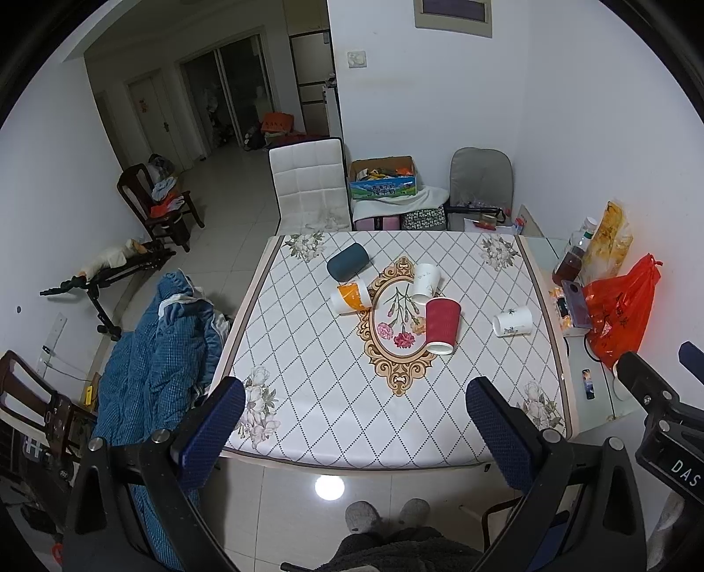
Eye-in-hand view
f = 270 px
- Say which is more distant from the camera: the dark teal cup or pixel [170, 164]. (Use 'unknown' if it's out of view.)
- Pixel [170, 164]
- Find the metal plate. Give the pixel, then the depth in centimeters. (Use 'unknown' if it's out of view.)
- unknown
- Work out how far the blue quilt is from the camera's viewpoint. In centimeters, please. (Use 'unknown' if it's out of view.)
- 87.8 cm
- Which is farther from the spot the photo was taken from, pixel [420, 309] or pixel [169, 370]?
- Pixel [169, 370]
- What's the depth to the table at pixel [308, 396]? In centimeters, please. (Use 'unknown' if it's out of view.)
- 55.3 cm
